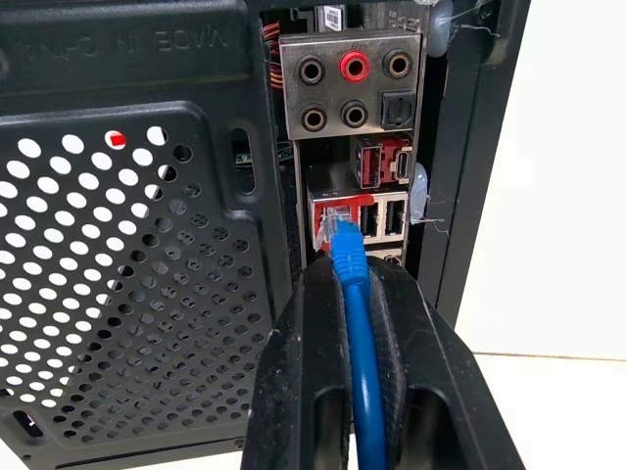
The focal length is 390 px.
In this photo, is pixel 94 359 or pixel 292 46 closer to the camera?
pixel 292 46

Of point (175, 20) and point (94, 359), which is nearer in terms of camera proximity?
point (175, 20)

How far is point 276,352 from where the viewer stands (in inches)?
2.57

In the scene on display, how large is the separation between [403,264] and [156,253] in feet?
0.28

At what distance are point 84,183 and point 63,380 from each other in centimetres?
9.0

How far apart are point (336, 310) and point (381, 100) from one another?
6.9 cm

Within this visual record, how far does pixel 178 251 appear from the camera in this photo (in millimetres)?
126

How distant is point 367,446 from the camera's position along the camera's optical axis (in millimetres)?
62

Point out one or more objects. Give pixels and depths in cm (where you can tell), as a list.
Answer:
- blue ethernet cable (358, 332)
- port (340, 211): 12.4 cm

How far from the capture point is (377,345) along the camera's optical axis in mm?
70

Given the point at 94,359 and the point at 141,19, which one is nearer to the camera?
the point at 141,19

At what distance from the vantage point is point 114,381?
156 millimetres

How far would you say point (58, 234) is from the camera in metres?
0.12

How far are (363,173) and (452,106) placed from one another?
0.108 feet

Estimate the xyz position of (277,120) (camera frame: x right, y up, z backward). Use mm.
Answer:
(-9, 34, -113)

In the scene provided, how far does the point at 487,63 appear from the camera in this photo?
10.9 cm

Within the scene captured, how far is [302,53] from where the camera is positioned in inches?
3.91

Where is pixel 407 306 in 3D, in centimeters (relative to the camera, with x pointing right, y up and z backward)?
(1.8, -1.3, -6.9)
